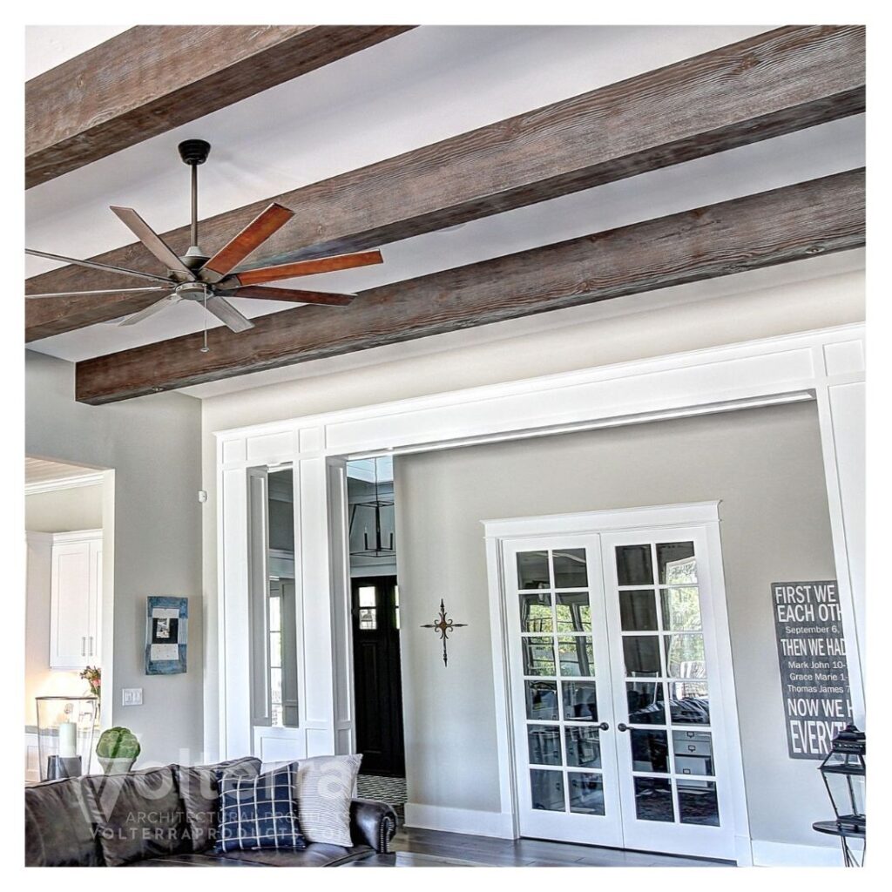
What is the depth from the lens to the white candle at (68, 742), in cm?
444.5
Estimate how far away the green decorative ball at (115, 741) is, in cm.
446.5
